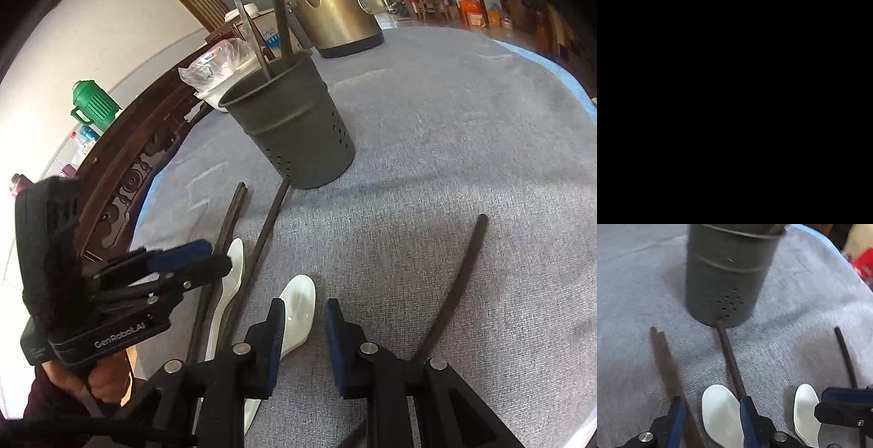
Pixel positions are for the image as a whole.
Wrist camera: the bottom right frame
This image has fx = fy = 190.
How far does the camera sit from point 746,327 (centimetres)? 19.3 centimetres
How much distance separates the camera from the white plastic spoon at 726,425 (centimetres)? 12.5 centimetres
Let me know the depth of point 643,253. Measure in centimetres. 24.7 centimetres
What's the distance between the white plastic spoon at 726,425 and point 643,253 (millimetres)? 263 millimetres
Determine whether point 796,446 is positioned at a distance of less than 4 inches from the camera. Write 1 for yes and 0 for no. 1
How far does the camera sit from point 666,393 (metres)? 0.134 metres
